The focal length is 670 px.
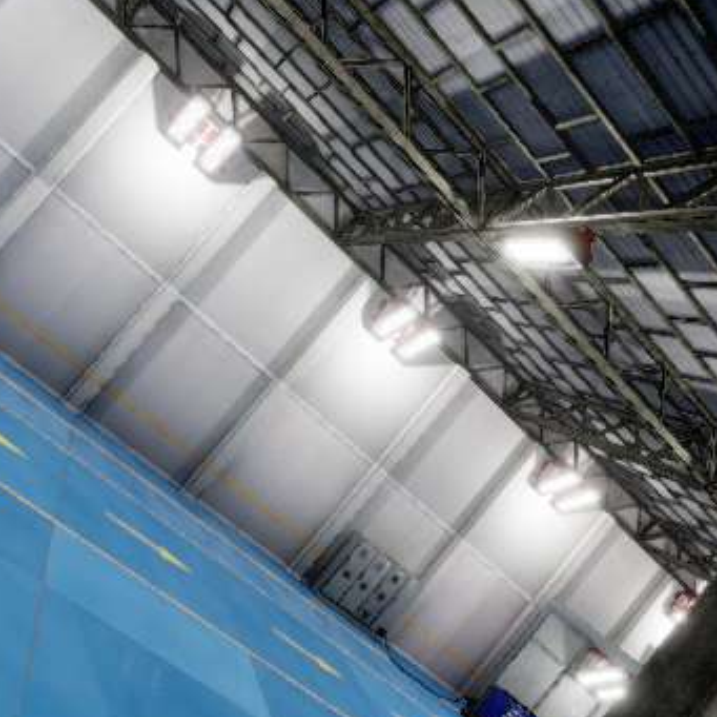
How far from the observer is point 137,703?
7.29m

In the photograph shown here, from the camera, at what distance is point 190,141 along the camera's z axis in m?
17.1

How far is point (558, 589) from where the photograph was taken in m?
23.1

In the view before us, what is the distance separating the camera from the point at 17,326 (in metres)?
16.2

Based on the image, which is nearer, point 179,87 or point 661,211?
point 661,211

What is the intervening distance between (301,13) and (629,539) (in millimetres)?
20279

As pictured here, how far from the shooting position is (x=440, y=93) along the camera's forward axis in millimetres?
11210

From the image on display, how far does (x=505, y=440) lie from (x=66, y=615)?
53.2 feet

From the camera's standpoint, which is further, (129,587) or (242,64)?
(242,64)

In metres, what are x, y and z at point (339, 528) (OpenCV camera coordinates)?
(-0.63, 5.09, 19.90)

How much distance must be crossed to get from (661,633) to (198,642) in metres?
21.2

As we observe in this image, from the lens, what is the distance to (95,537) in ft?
34.8

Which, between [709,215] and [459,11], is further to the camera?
[459,11]

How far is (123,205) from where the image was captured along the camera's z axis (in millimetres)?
16686

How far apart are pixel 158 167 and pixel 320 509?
1059 centimetres

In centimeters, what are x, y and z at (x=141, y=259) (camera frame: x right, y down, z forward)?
(-564, -254, 1704)

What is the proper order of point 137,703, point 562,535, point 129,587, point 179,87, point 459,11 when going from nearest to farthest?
point 137,703
point 459,11
point 129,587
point 179,87
point 562,535

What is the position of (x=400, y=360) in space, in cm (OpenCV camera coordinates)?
(115, 8, 1991)

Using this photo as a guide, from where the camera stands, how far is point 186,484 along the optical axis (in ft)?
59.4

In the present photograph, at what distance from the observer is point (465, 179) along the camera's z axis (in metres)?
13.2

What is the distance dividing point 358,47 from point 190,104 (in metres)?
5.88

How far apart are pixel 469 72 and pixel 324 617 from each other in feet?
45.7

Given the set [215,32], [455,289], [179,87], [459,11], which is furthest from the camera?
[455,289]
